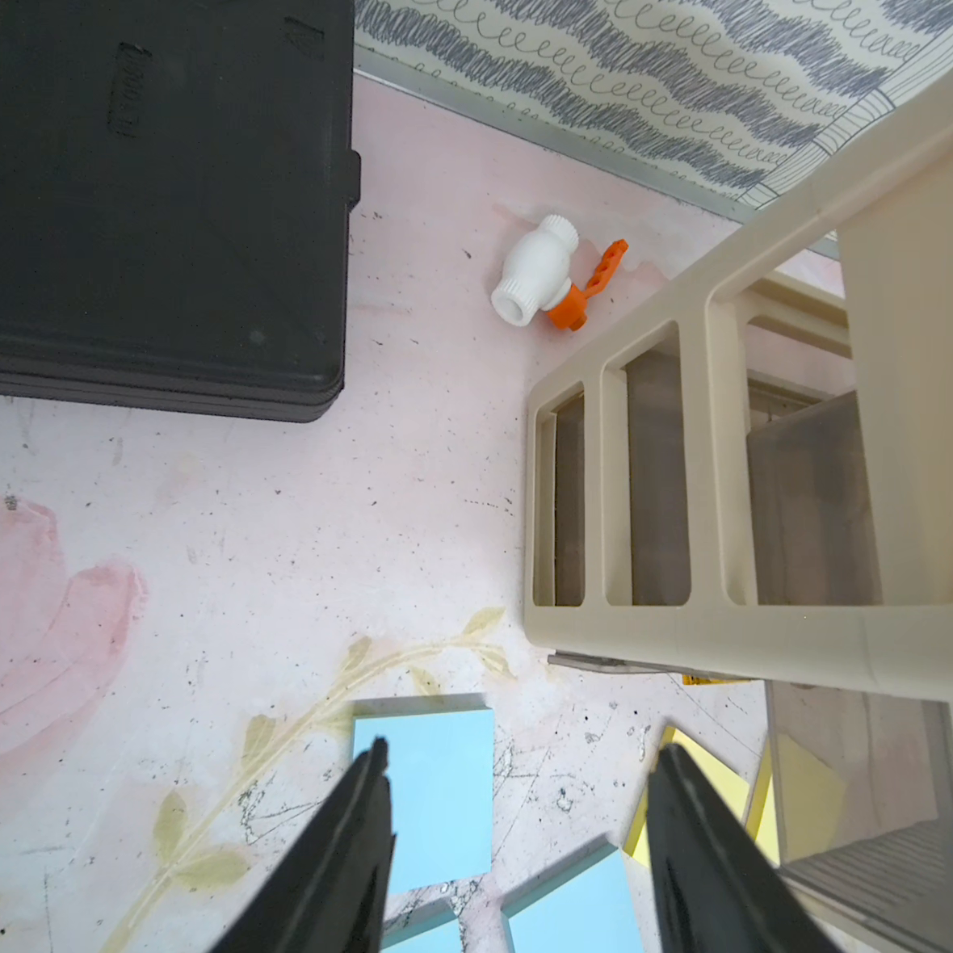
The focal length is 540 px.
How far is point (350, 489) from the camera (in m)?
0.307
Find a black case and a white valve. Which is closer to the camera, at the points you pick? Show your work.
Black case: at (104, 250), depth ≈ 21.8 cm
White valve: at (535, 277), depth ≈ 35.6 cm
Comparison: 21.8 < 35.6
Closer: black case
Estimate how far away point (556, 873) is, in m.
0.316
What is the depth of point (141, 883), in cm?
23.4
